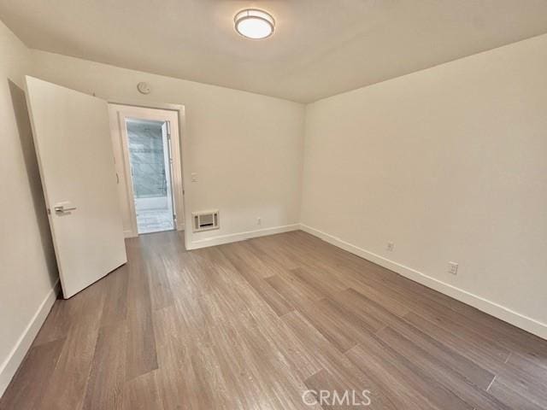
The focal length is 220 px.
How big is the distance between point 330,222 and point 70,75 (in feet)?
12.4

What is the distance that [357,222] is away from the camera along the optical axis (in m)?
3.18

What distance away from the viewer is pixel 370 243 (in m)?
3.02

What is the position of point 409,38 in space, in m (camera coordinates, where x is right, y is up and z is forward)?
(1.11, 1.36, 1.75)

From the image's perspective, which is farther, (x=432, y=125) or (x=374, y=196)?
(x=374, y=196)

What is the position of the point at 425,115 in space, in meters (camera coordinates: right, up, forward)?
(1.63, 0.96, 2.32)

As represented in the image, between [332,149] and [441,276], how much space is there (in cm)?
220

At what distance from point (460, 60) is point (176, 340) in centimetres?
347

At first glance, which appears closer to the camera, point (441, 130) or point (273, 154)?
point (441, 130)

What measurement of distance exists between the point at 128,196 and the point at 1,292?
8.21ft

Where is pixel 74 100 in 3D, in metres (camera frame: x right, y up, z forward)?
(-1.93, 1.01, 2.09)

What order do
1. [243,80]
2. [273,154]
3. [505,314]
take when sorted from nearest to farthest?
[505,314]
[243,80]
[273,154]

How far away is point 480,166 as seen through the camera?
198cm

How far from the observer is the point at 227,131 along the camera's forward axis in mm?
3277

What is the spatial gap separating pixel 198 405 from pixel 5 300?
138 centimetres

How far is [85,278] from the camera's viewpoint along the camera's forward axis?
7.35ft

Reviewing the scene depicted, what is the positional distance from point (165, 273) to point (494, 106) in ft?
12.1

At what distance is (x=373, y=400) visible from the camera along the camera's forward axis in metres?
1.25

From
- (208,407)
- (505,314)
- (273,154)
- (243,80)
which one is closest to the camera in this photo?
(208,407)

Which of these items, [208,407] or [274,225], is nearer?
[208,407]

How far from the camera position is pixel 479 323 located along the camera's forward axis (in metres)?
1.88

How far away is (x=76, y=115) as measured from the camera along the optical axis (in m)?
2.11

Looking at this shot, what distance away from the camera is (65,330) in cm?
170
